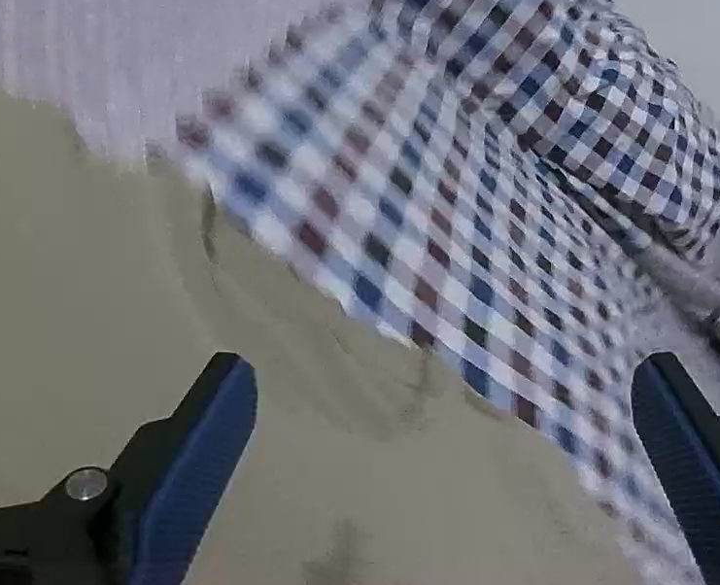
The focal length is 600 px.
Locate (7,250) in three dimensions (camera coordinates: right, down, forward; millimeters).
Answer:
(-129, -11, 191)

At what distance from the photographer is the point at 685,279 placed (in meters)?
0.872

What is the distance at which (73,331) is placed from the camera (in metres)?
0.197

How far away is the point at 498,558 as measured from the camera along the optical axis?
288mm

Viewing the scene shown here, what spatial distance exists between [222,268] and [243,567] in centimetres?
13.7

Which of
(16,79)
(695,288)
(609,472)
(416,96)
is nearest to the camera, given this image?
(16,79)

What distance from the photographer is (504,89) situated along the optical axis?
734mm

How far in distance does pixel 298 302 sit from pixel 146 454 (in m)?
0.222

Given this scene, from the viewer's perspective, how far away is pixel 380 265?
39.7cm

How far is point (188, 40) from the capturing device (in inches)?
14.78

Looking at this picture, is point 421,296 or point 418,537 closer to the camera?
point 418,537

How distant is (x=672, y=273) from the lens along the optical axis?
2.839ft

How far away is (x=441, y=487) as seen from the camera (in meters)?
0.293

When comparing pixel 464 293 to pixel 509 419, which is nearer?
pixel 509 419

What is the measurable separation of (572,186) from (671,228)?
178 millimetres

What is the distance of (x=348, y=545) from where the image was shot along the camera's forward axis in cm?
22.8

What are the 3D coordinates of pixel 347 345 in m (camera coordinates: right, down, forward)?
(-0.007, 0.028, 0.315)

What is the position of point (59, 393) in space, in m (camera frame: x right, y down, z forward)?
(-0.099, 0.036, 0.179)

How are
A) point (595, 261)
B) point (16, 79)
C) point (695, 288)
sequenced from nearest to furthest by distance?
point (16, 79)
point (595, 261)
point (695, 288)

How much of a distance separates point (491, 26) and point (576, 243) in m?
0.294

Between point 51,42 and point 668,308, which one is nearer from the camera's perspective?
point 51,42

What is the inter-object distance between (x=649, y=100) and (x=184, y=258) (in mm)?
740
